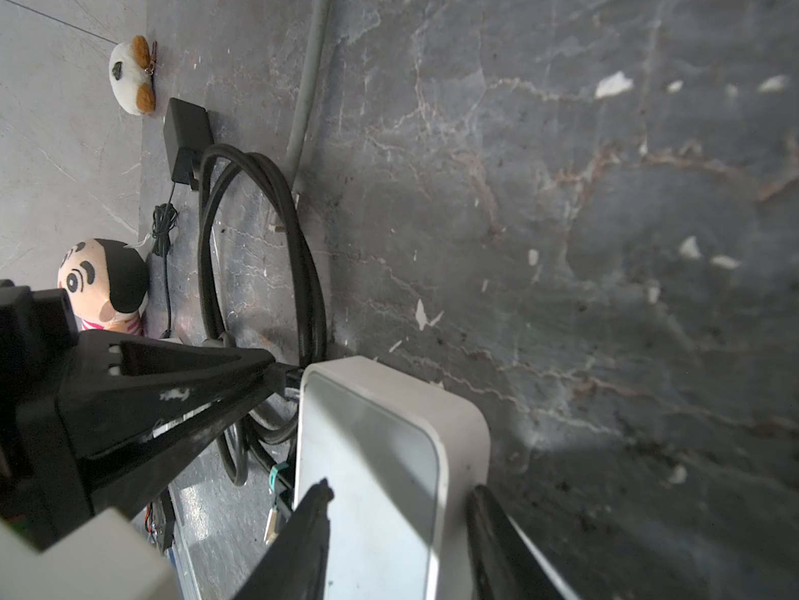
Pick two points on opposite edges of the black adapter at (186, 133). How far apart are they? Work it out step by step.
True size ≈ 5.9 cm
Edges: (171, 180), (196, 105)
Size in the image = √((196 - 171)² + (180 - 105)²) = 79 px
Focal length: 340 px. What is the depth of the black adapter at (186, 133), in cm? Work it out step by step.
Distance from the camera = focal length × true size / size in the image = 340 × 5.9 / 79 = 25.4 cm
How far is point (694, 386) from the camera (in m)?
0.07
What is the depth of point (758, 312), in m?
0.06
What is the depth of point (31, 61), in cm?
45.9
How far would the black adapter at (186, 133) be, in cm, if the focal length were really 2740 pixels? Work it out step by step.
Distance from the camera = focal length × true size / size in the image = 2740 × 5.9 / 79 = 204.6 cm
